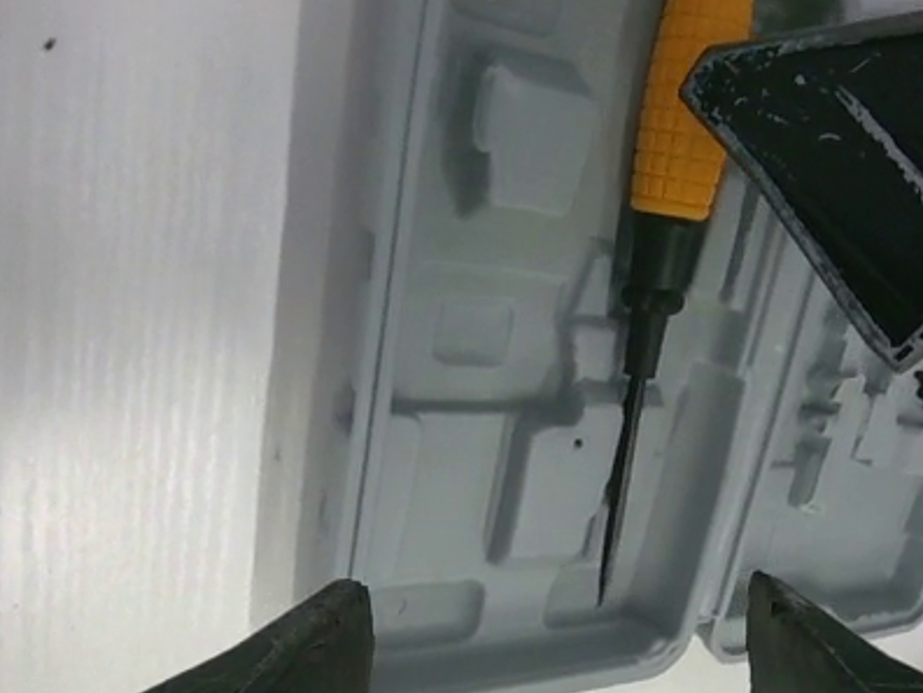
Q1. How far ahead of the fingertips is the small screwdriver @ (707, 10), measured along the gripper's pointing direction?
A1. Roughly 13.6 centimetres.

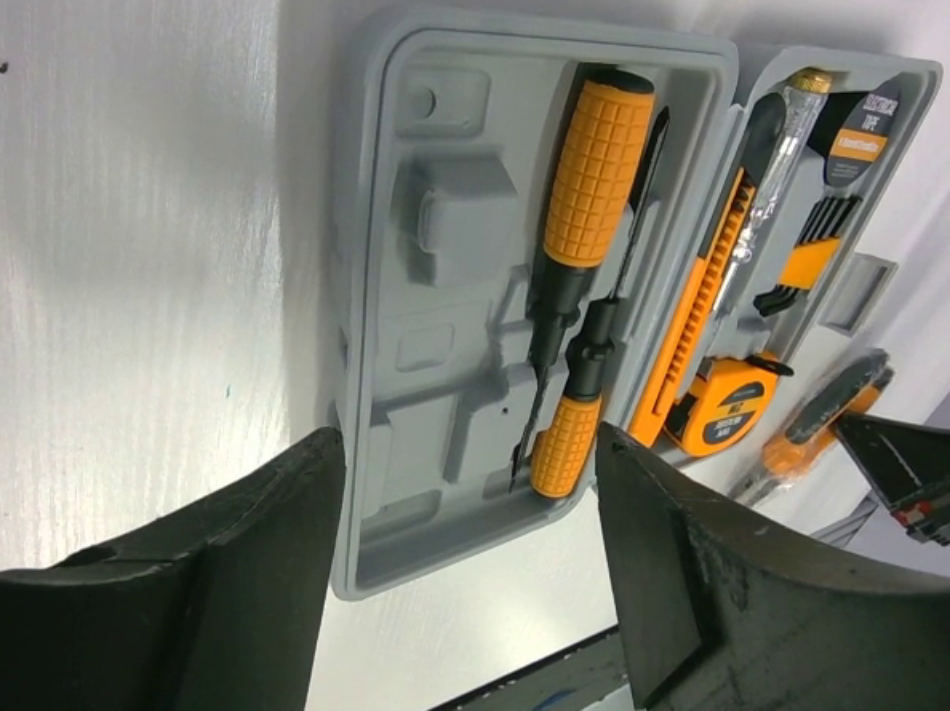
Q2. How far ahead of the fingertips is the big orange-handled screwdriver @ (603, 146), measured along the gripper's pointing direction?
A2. Roughly 7.6 centimetres.

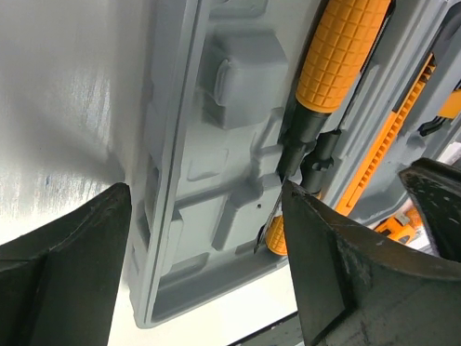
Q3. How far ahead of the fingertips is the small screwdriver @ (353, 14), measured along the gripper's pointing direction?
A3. Roughly 4.1 centimetres.

